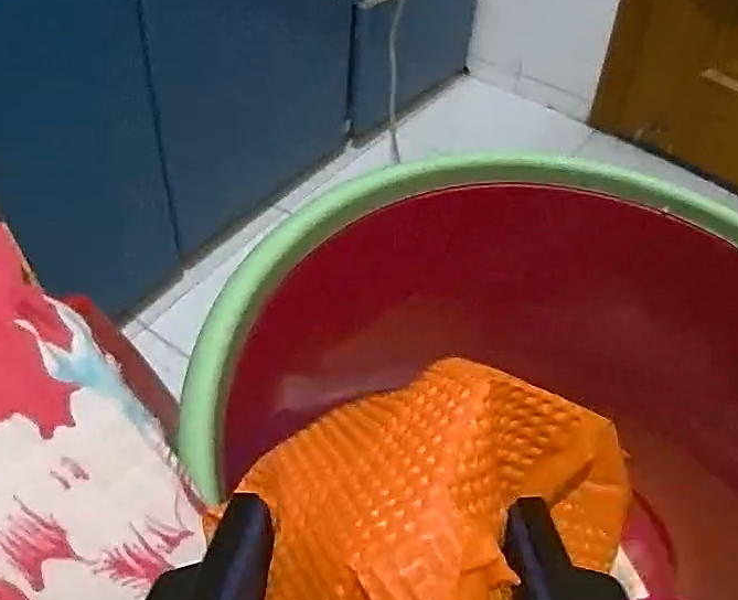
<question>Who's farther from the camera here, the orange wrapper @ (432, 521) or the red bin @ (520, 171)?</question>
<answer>the red bin</answer>
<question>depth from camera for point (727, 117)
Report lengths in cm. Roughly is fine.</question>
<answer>roughly 106 centimeters</answer>
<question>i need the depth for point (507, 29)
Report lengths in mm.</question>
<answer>roughly 1242 millimeters</answer>
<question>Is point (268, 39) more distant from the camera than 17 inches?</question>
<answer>yep</answer>
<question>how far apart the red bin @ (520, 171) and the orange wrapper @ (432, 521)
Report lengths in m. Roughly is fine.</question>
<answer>roughly 0.19 meters</answer>
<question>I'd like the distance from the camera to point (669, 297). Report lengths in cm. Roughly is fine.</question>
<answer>roughly 28 centimeters</answer>
